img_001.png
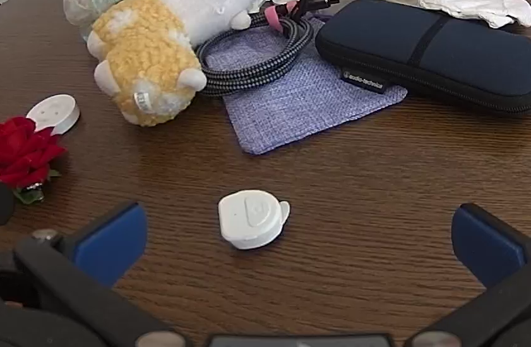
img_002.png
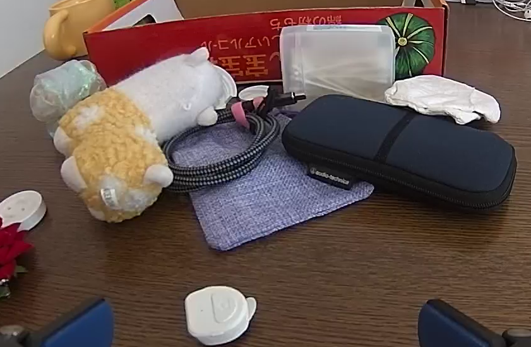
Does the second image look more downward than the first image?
No
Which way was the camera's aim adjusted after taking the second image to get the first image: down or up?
Down
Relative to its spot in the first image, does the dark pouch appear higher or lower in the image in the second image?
Lower
